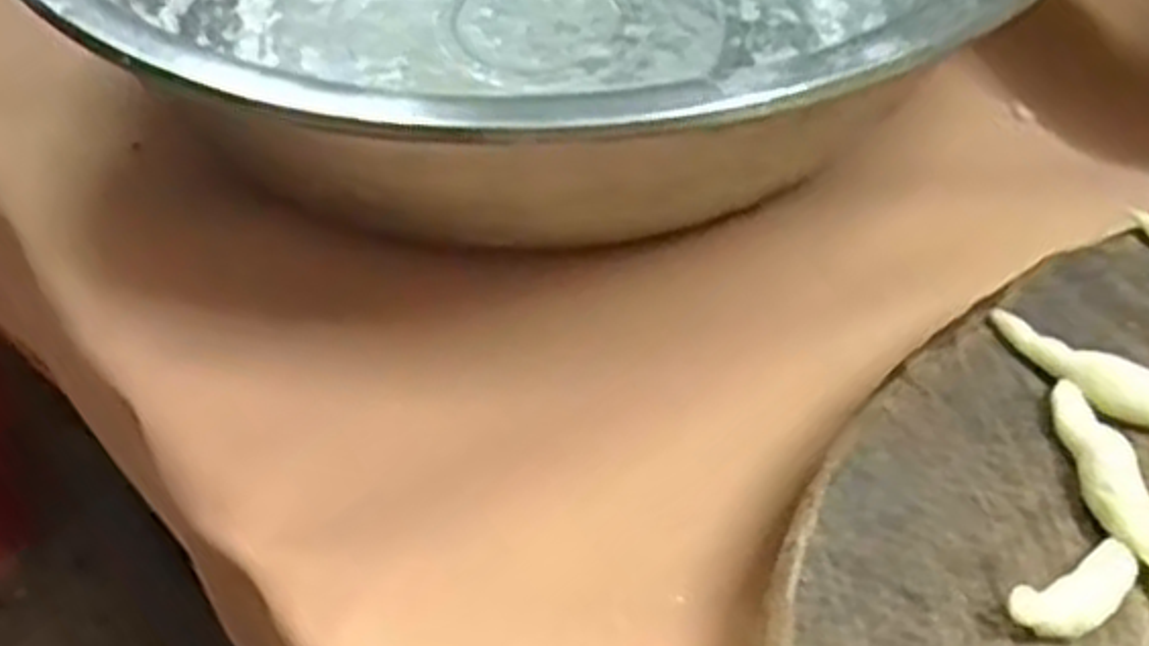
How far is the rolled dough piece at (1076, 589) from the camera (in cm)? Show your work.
Opposite edges: (1014, 625), (1136, 557)
Physical size: about 3.0 cm
Size in pixels = sqrt((1136 - 1014)^2 + (625 - 557)^2) = 140 px
Focal length: about 1320 px
Depth = focal length * physical size / size in pixels = 1320 * 3.0 / 140 = 28.3 cm
